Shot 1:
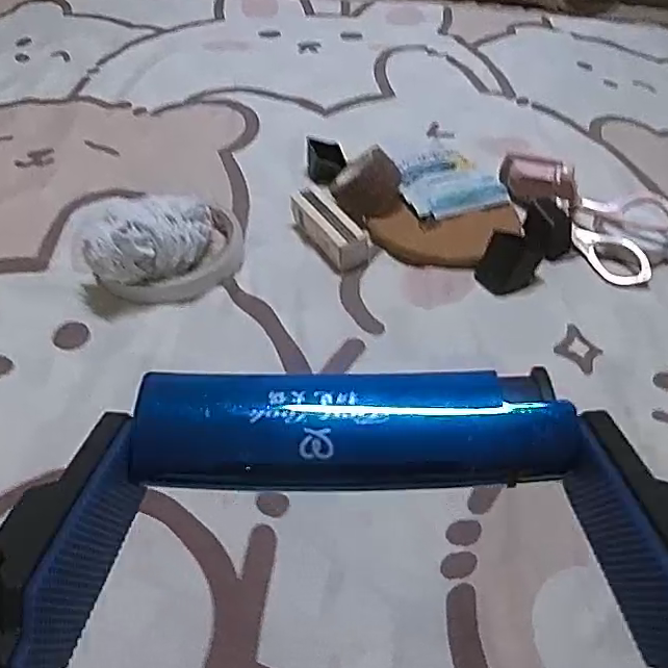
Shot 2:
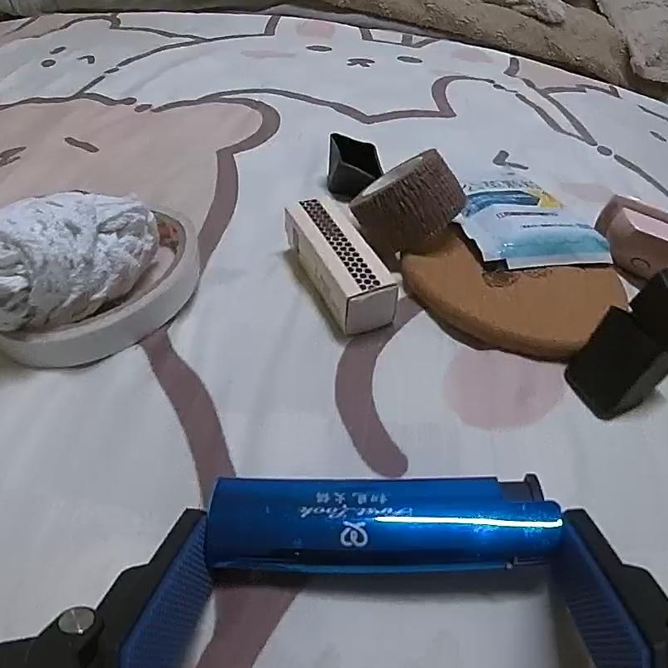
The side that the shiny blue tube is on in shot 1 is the right.
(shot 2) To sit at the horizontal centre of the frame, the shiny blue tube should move left.
